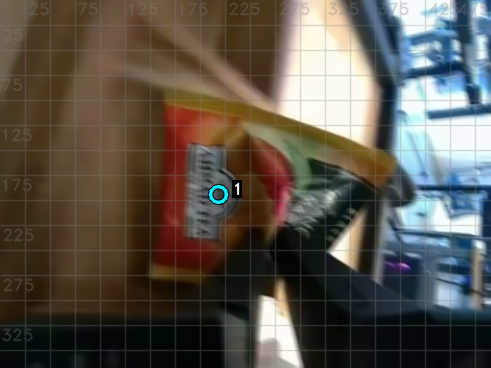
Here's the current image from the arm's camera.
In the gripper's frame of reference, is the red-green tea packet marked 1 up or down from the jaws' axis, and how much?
up 1.5 centimeters
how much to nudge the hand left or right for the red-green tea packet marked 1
left 1.9 centimeters
